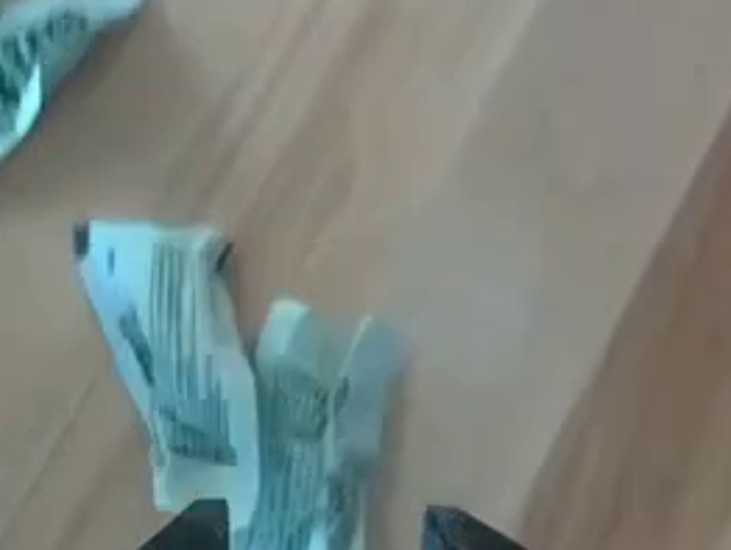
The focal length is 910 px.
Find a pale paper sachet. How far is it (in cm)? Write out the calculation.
Position in the image: (146, 263)
Edge pixels: (123, 382), (247, 359)
Apparent span = √((247 - 123)² + (382 - 359)²) = 126 px
True span ≈ 2.3 cm
Distance from the camera = focal length · true span / apparent span = 910 · 2.3 / 126 = 16.6 cm
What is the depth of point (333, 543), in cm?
15.5
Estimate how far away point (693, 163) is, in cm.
18.3
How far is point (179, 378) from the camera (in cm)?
16.5
